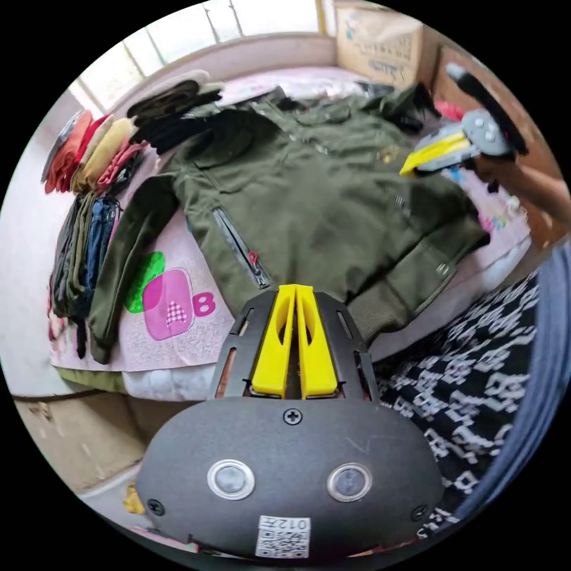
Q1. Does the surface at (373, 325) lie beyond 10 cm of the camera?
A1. Yes

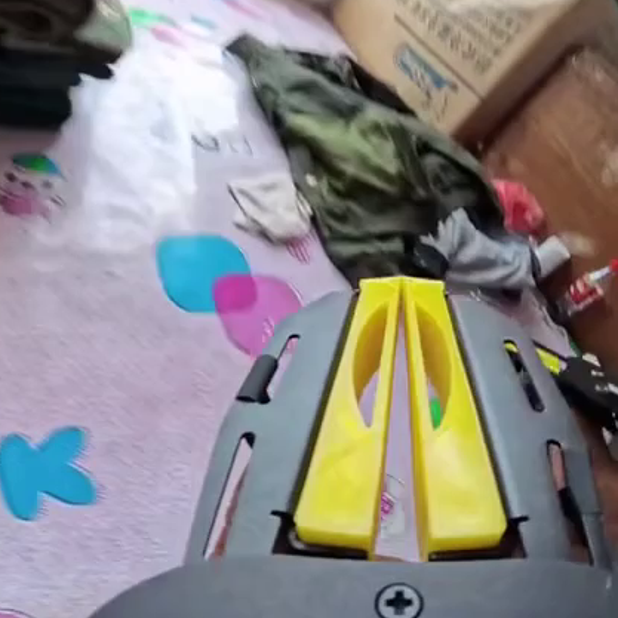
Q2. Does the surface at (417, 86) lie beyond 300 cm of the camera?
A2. No

